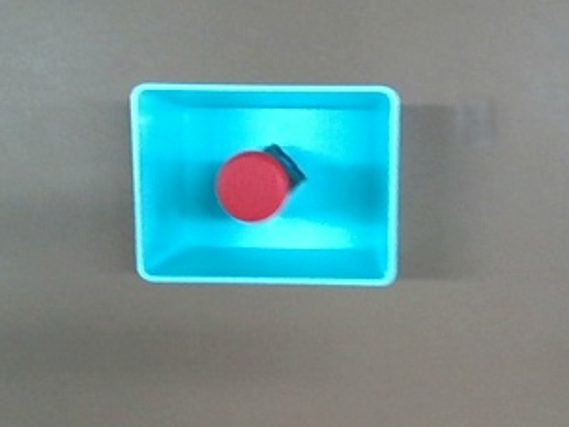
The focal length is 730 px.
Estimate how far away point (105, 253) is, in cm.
47.4
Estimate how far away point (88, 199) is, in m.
0.47
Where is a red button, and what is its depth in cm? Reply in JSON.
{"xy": [251, 180], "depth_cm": 38.6}
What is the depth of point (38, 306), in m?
0.48
